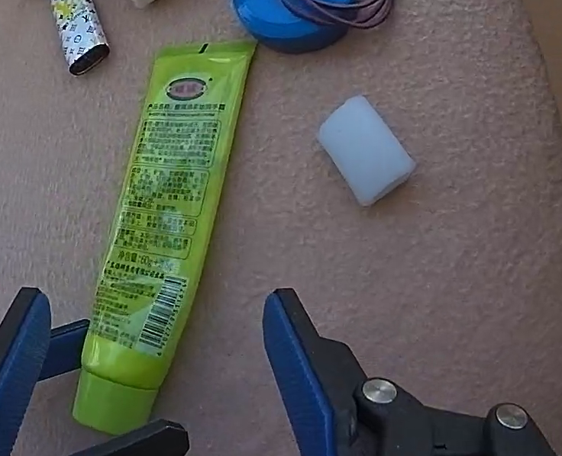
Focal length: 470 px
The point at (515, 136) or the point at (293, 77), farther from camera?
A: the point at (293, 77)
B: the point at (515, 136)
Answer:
A
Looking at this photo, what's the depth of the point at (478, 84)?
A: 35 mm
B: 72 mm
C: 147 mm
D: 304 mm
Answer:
C
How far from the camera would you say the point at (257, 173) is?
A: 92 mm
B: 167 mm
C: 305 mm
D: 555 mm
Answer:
B
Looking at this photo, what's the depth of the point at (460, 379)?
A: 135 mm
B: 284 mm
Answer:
A
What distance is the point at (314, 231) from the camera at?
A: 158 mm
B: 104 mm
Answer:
A
